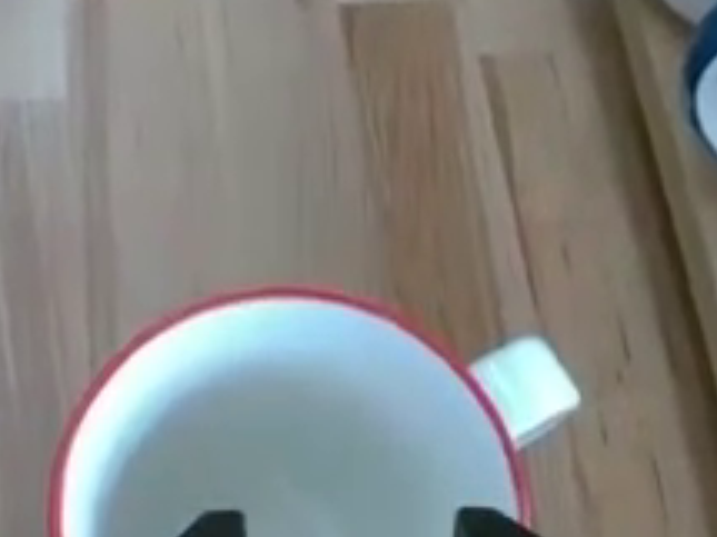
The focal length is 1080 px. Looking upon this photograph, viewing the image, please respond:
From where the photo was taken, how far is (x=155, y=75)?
0.34m

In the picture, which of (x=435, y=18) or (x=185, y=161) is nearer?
(x=185, y=161)

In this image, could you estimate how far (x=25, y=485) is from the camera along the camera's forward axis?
279mm

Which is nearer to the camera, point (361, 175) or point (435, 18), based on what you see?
point (361, 175)

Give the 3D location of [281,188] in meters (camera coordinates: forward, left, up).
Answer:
(0.330, 0.024, 0.024)

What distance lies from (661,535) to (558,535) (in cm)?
3.0

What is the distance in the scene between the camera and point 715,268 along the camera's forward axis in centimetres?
29.3

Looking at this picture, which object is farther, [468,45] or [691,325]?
[468,45]

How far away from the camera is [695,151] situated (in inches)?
12.08

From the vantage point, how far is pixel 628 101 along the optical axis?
0.37m

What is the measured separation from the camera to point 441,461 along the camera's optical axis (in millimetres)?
218

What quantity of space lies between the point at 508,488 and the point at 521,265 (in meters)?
0.14

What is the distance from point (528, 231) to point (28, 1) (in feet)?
0.56

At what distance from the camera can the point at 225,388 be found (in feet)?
0.74

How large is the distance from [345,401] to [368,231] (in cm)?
11.0

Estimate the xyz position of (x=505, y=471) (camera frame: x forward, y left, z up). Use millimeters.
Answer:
(201, -27, -38)

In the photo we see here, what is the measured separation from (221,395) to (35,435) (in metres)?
0.09

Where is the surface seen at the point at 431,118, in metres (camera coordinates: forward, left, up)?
(0.350, -0.022, 0.046)

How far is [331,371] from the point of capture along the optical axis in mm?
219

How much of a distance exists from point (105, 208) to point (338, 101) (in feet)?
0.27

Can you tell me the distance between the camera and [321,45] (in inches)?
13.94
